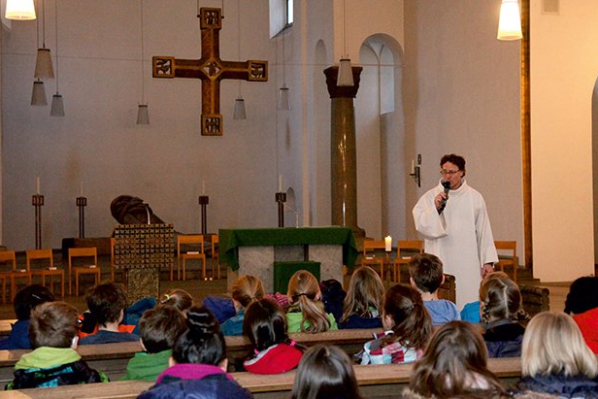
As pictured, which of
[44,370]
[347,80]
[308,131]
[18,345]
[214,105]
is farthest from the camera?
[308,131]

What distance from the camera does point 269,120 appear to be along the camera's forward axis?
750 inches

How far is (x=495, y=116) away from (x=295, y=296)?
8060 mm

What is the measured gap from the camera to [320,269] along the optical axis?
9667mm

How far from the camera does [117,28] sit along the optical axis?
713 inches

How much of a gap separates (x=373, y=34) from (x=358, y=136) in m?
2.42

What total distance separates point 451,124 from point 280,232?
580cm

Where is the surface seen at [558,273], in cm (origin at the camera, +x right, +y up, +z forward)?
(380, -108, 1221)

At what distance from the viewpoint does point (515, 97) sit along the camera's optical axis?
40.3 feet

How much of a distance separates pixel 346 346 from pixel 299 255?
16.0 ft

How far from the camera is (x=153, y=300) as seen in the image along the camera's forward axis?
19.7ft

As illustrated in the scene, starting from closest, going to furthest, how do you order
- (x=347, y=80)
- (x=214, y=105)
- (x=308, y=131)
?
(x=214, y=105), (x=347, y=80), (x=308, y=131)

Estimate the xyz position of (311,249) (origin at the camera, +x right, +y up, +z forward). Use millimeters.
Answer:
(140, -569, 9689)

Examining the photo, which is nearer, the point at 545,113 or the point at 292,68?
the point at 545,113

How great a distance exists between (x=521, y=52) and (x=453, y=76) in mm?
2050

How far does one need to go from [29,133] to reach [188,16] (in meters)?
4.23

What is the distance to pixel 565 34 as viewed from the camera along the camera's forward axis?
12.1 m

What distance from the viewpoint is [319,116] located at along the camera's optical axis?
16744 mm

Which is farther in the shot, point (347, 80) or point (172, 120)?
point (172, 120)

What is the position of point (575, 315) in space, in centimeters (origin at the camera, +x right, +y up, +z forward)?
(149, -63, 451)

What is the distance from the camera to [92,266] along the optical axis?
1282cm

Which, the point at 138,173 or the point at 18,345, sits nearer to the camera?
the point at 18,345

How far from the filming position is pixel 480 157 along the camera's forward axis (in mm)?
13258
